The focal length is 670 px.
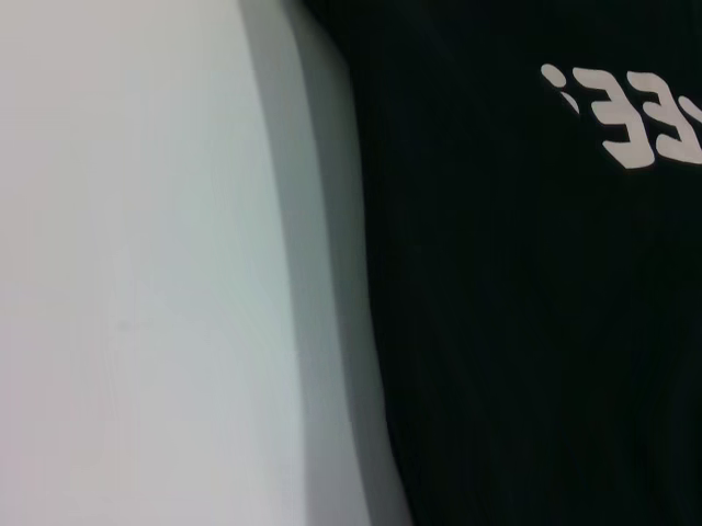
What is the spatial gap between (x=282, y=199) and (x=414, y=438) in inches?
3.40

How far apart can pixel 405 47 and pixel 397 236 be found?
0.253ft

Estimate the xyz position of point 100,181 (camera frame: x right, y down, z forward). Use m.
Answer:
(-0.069, -0.024, 0.191)

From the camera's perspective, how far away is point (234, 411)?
184mm

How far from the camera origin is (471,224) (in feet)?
0.78

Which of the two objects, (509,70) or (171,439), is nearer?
(171,439)

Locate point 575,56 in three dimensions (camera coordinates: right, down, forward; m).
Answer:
(0.105, -0.096, 0.307)

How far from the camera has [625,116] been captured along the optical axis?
303 millimetres

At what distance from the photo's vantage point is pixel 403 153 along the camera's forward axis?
0.769 ft

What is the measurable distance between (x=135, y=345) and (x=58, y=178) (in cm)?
5.2

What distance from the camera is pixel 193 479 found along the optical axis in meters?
0.17

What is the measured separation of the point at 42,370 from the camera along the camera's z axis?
0.17m

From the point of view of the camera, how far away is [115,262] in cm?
18.5

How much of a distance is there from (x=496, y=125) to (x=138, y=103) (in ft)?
0.43

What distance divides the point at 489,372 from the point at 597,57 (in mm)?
179

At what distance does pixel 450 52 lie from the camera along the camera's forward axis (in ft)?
0.87

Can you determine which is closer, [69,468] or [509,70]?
[69,468]

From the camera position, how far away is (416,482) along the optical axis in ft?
0.66

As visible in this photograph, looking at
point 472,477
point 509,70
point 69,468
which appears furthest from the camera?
point 509,70

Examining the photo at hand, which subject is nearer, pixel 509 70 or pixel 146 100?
pixel 146 100

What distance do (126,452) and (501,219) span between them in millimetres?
149

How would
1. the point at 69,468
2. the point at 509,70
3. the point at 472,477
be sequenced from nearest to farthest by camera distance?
the point at 69,468
the point at 472,477
the point at 509,70

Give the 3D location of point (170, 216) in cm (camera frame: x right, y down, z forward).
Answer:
(-5.1, -1.5, 19.7)
